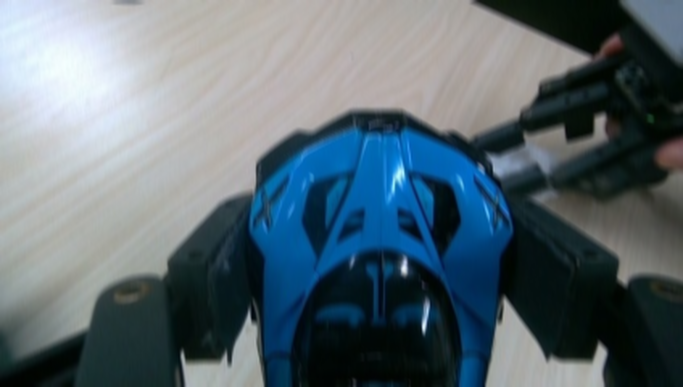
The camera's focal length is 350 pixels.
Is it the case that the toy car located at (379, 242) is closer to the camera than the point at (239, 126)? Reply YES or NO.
YES
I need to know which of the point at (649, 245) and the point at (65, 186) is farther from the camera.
The point at (649, 245)
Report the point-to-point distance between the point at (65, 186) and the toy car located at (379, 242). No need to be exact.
Roughly 21 cm
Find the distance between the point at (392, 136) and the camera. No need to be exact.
Roughly 8 cm
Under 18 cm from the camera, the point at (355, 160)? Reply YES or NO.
YES
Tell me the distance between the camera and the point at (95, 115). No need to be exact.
Roughly 23 cm
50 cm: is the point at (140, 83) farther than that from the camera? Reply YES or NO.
NO
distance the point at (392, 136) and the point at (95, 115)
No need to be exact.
Roughly 24 cm
